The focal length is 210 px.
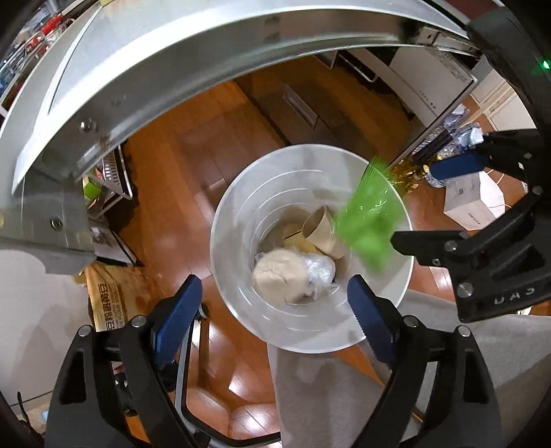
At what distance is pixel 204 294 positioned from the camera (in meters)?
0.71

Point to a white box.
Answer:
(475, 203)

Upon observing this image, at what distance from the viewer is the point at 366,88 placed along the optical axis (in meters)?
0.29

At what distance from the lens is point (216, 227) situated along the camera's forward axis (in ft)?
0.82

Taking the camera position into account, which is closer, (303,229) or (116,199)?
(303,229)

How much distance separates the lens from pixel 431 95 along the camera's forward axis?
7.22 inches

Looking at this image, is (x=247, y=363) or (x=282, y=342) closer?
(x=282, y=342)

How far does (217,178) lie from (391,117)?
66.4 cm

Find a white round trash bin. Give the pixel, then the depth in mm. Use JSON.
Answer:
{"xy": [240, 303], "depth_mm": 257}

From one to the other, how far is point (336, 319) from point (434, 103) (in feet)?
1.14

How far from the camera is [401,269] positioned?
260 mm

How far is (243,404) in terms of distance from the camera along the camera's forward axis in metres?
0.63

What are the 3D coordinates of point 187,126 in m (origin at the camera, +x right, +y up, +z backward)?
(-0.396, 0.457, -0.848)

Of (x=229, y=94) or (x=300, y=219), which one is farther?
(x=229, y=94)

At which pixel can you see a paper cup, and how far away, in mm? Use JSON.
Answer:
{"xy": [322, 228], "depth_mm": 370}

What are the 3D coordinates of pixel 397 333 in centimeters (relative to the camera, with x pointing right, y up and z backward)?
(4.6, -4.0, -6.1)

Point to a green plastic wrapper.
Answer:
(370,220)

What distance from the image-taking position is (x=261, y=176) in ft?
0.96

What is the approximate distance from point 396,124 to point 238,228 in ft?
1.03

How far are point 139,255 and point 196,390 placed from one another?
613mm

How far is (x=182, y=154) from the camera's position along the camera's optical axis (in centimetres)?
81.9
